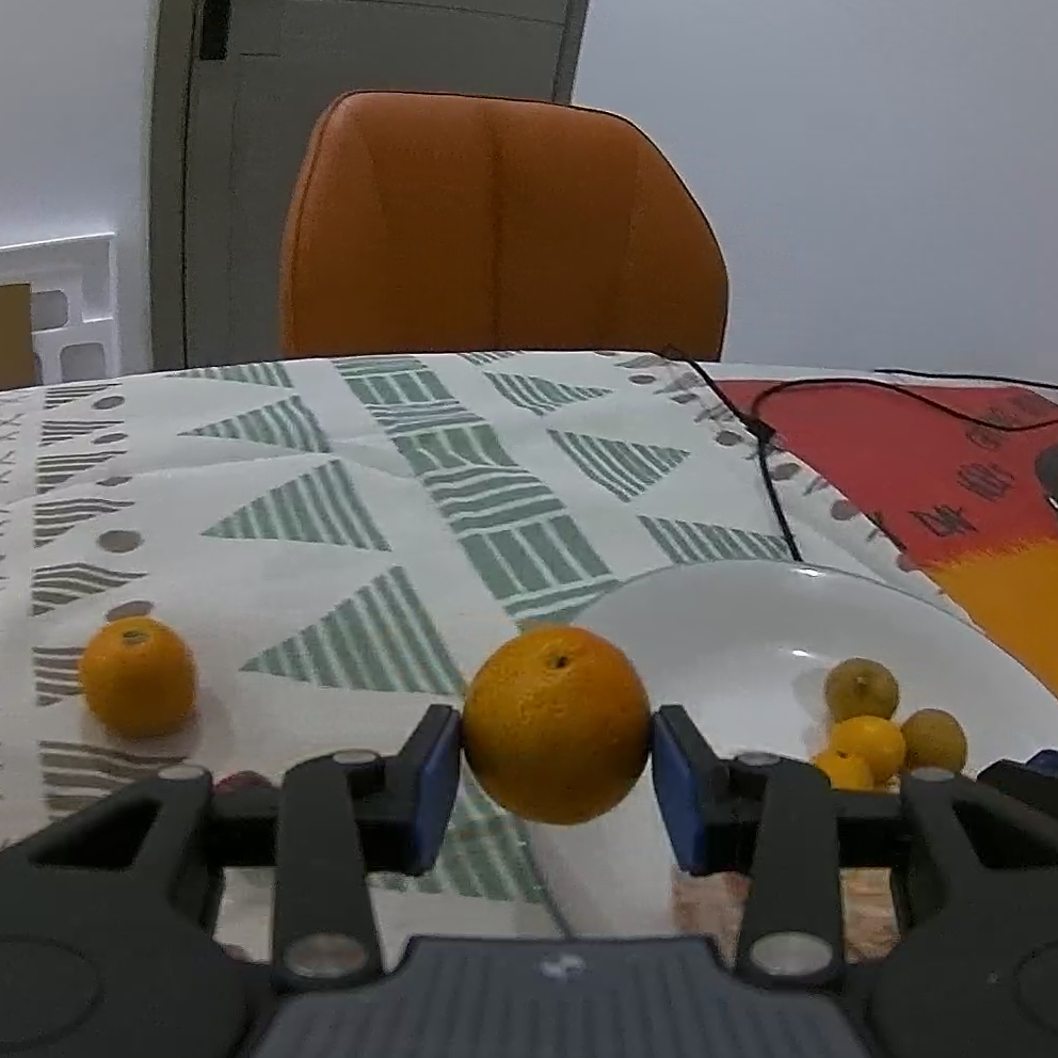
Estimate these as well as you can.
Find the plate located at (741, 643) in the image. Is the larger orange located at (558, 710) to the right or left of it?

left

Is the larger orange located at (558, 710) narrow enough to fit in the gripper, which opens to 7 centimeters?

yes

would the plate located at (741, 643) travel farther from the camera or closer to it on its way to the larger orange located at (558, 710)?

closer

